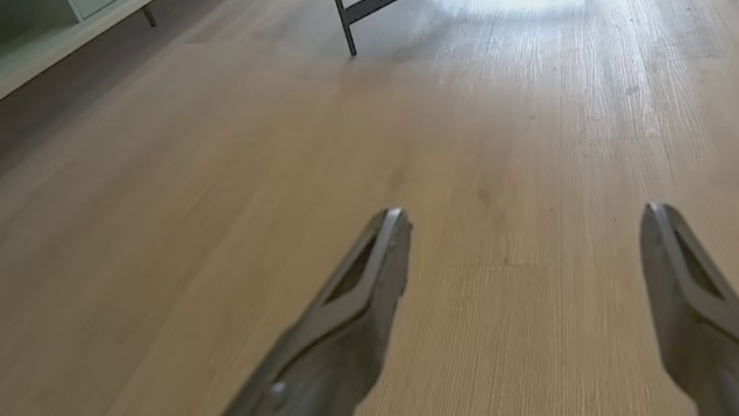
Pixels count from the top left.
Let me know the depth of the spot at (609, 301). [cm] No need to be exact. Around 70 centimeters
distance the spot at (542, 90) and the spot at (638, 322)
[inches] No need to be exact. Around 23 inches
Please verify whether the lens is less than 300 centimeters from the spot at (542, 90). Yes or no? Yes
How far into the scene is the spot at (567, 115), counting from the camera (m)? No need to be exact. Around 1.03 meters
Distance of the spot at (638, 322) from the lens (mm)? Around 663 millimeters
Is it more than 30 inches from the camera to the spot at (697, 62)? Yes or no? Yes
